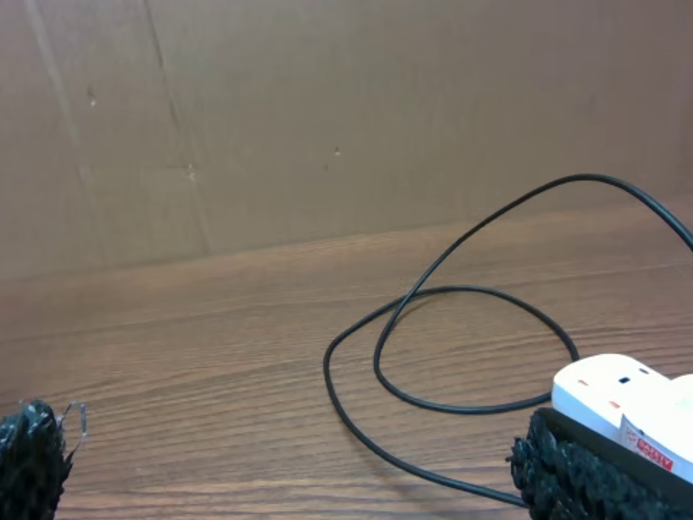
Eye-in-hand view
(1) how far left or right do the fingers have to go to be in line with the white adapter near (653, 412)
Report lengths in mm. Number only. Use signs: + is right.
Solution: 186
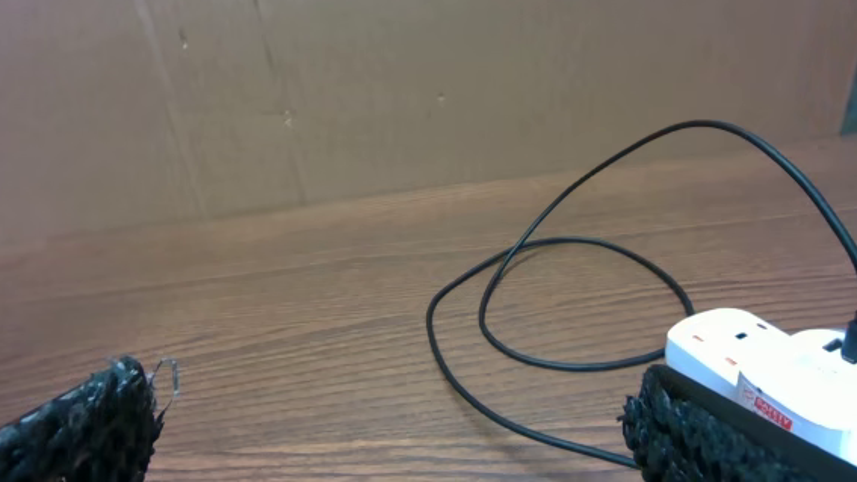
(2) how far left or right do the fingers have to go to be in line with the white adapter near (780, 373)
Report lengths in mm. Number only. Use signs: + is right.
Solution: 188
